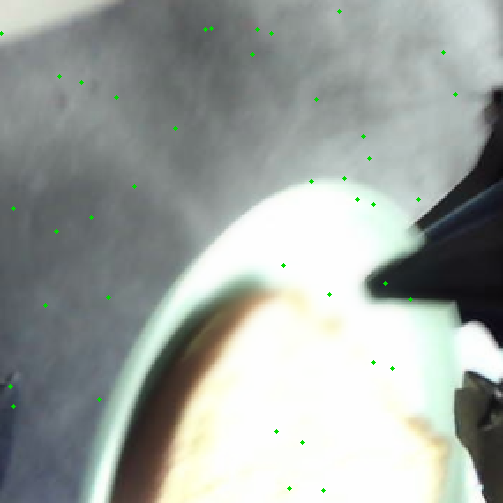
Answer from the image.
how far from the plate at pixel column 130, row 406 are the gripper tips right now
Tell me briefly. 0.026 m in a straight line.
